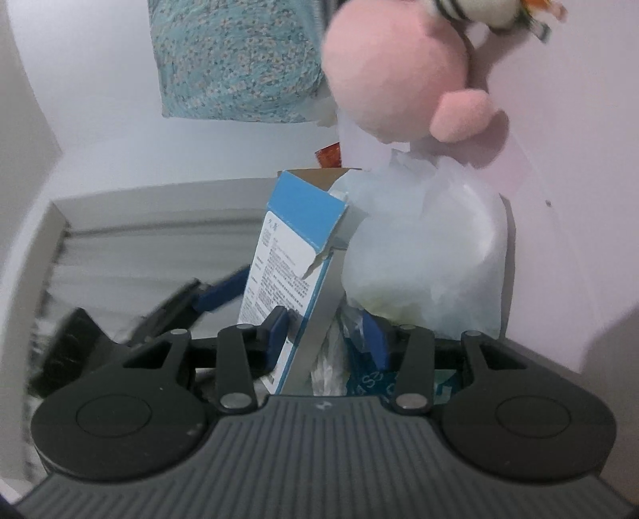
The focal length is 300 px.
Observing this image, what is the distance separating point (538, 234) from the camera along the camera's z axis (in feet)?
0.305

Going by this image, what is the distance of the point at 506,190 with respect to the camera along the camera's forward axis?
0.369 ft

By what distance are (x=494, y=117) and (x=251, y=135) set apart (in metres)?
2.112

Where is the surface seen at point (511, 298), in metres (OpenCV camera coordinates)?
(0.082, 0.023, 0.110)

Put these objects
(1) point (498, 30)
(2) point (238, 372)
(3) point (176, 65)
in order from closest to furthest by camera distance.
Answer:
(2) point (238, 372) < (1) point (498, 30) < (3) point (176, 65)

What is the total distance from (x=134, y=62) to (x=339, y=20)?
2207 mm

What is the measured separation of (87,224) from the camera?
182.1cm

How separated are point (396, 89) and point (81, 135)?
2.764 m

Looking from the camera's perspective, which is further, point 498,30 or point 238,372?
point 498,30

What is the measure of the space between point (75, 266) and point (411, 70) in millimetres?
2599

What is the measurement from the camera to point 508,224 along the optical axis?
11.3cm

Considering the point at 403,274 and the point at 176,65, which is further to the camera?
the point at 176,65

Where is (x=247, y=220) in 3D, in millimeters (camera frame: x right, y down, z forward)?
(-518, -176, 1981)

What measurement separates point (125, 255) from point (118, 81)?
4.279ft

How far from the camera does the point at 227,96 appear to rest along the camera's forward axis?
1.864 m

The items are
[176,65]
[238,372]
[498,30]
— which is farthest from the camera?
[176,65]

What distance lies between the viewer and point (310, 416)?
0.053 m

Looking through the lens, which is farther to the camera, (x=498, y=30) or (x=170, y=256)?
(x=170, y=256)

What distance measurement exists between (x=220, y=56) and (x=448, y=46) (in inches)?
78.91

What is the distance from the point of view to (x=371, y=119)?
0.127m

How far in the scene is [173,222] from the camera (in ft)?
6.373

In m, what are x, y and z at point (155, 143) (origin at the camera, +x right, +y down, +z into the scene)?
(-1.270, -0.775, 1.909)

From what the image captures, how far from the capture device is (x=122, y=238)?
188.0 cm
